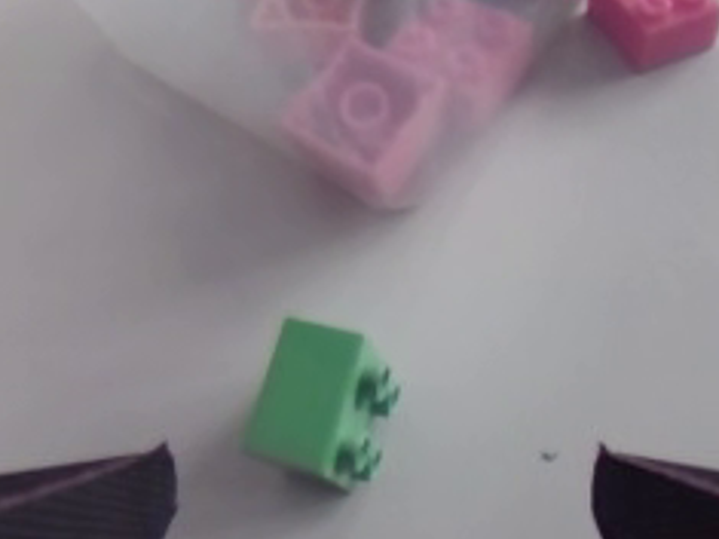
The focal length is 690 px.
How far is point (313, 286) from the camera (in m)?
0.187
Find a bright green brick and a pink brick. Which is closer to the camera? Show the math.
Bright green brick: at (331, 387), depth ≈ 14.3 cm
Pink brick: at (650, 4), depth ≈ 18.3 cm
Comparison: 14.3 < 18.3
Closer: bright green brick
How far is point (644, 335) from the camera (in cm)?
16.7
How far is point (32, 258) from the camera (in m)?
0.208
